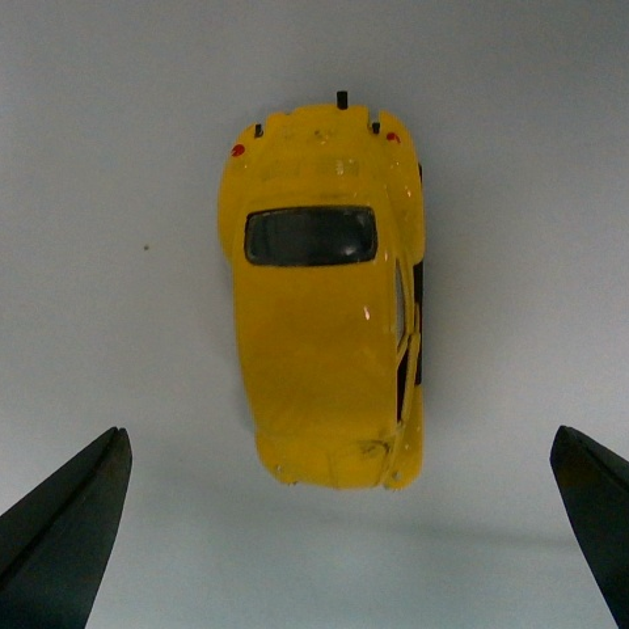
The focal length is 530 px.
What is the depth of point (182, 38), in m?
0.118
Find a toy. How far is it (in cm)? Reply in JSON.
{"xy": [321, 222], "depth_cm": 9.8}
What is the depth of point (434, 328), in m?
0.139
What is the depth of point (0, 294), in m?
0.167
